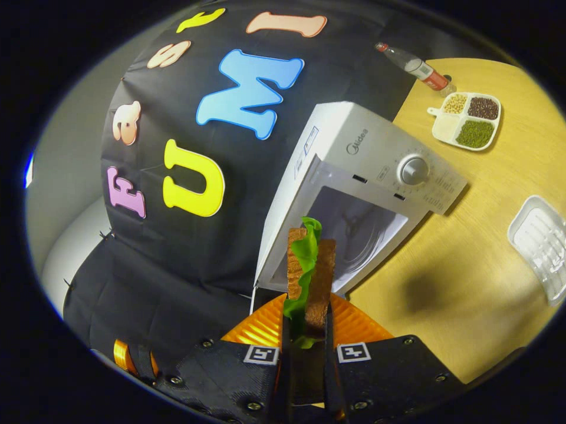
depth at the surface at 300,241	12 centimetres
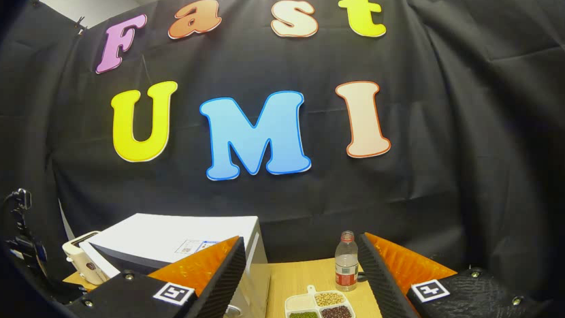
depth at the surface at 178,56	67 centimetres
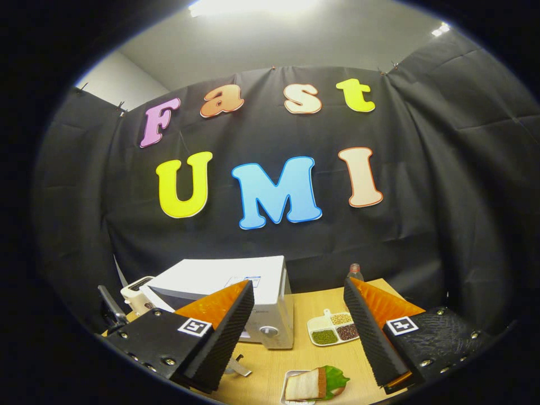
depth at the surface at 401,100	66 centimetres
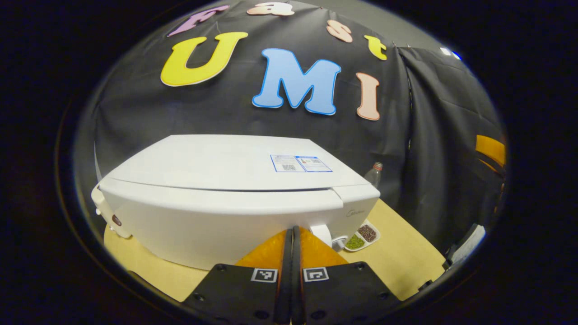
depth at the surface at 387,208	53 centimetres
